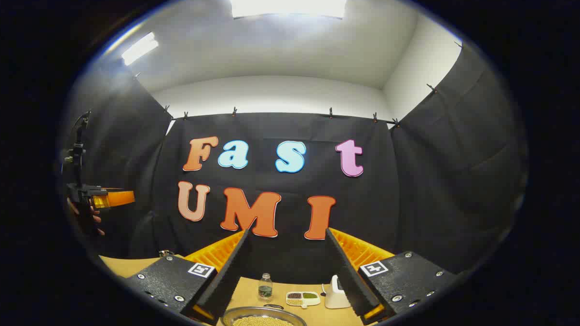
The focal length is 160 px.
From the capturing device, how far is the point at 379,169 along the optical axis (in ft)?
2.619

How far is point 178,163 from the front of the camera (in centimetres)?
90.9

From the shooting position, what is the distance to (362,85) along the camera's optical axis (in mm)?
1779

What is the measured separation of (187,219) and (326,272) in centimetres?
88.2

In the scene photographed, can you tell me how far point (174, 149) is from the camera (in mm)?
937

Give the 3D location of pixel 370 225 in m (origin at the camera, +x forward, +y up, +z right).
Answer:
(0.701, -0.365, 0.429)

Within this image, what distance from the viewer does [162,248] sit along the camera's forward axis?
58.6cm

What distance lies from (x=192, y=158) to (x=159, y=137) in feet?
1.399

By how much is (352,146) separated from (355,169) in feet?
0.496

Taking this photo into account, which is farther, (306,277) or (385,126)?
(385,126)

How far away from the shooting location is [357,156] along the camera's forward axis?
0.837 meters

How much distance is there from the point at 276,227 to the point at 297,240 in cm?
13.0

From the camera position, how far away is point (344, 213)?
73.3 centimetres

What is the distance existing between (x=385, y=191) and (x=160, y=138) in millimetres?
1600

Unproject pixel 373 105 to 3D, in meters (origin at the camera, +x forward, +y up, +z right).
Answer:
(1.642, 0.815, 1.018)

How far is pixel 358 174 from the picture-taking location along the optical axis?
2.620 ft

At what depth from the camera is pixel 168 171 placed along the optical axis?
84.3 cm

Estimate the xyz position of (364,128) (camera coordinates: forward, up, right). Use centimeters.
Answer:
(90.0, 25.1, 46.7)

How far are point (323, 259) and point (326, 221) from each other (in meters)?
0.240
